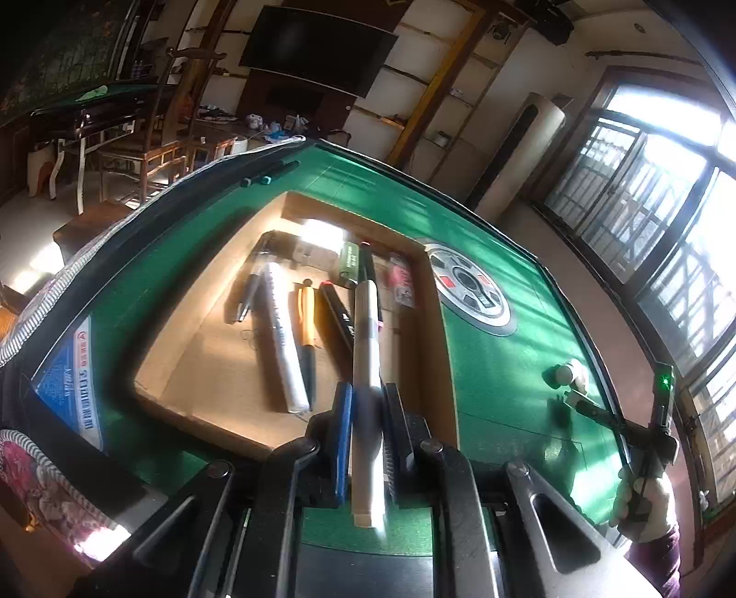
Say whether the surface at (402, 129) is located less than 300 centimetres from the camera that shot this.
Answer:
yes
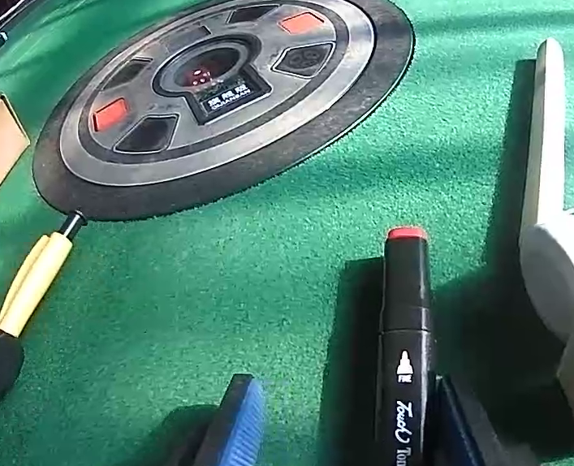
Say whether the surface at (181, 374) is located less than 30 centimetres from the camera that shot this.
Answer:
yes
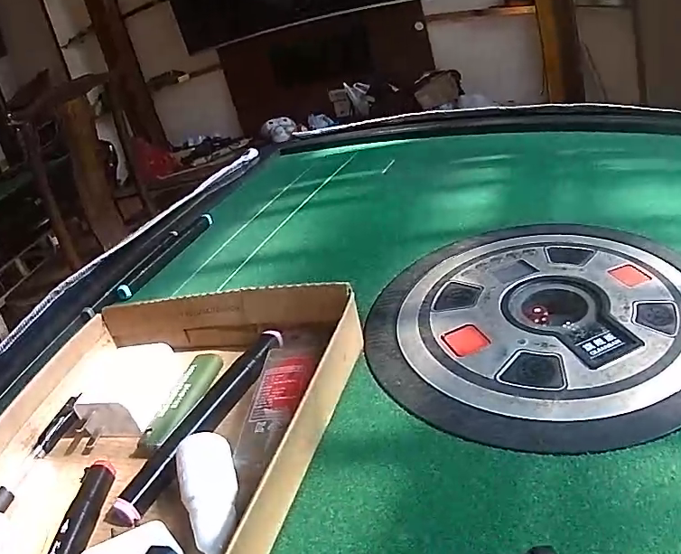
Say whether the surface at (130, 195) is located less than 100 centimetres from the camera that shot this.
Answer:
no
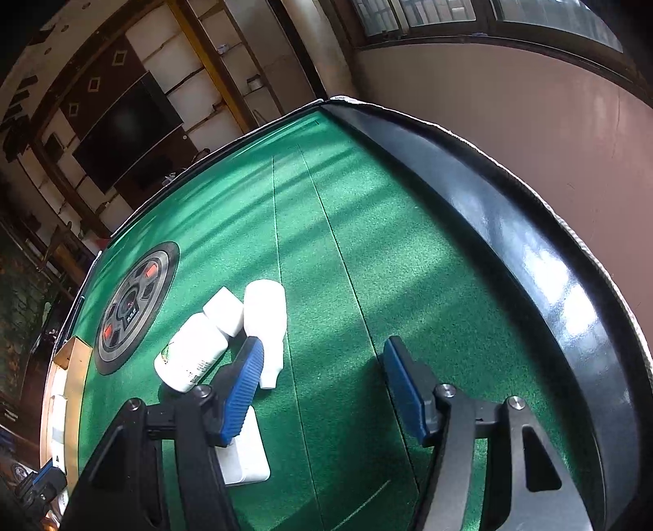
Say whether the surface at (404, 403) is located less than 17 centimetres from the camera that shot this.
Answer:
yes
